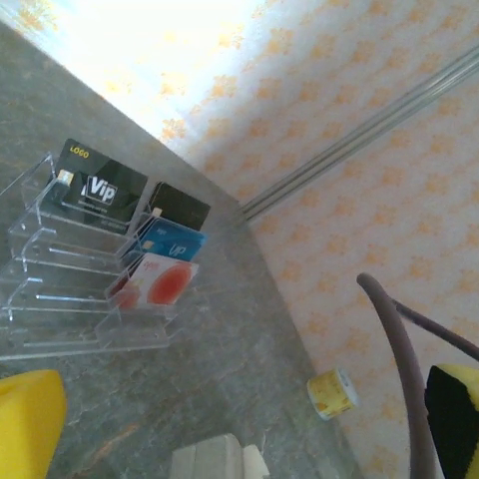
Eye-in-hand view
<question>A stop to keep the blue card at (168,241) from being shoved away by the gripper should go on which side of the blue card at (168,241), right or left, in the camera's view?</question>
<answer>left</answer>
<question>Would at least one of these be false in the camera view: 'the blue card at (168,241) is left of the gripper', 'the gripper is right of the blue card at (168,241)'?</question>
<answer>no</answer>
